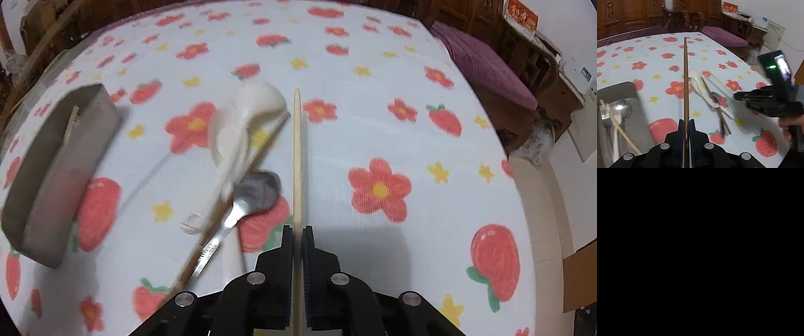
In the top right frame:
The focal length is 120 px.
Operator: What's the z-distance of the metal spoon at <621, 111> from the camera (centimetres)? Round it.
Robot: 21 cm
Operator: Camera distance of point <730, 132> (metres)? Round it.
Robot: 0.25 m
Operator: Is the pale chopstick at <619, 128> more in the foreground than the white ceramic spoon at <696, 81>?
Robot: yes
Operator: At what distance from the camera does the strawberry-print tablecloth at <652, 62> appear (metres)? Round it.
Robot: 0.40 m
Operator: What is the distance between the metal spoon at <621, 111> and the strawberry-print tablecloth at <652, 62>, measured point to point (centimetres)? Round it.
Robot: 23 cm
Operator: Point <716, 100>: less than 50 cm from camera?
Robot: yes
